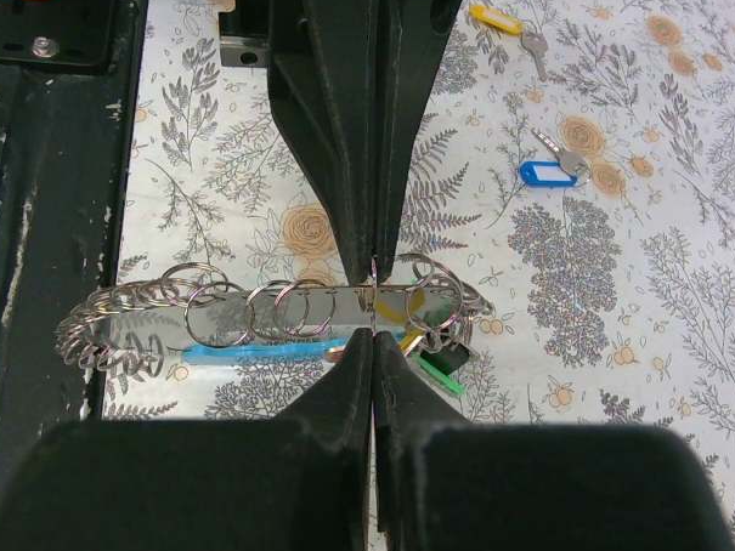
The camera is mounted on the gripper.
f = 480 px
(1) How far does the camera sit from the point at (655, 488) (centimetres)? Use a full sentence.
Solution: The point at (655, 488) lies at roughly 3.1 cm from the camera.
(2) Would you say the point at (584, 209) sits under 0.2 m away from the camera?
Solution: Nope.
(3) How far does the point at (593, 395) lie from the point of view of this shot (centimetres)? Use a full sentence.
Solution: In this image, the depth of the point at (593, 395) is roughly 30.1 cm.
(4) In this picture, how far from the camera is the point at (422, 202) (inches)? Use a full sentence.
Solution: The distance from the camera to the point at (422, 202) is 13.0 in.
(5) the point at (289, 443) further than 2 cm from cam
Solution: Yep.
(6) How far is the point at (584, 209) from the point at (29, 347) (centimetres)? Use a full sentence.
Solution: The actual distance between the point at (584, 209) and the point at (29, 347) is close to 36.7 cm.
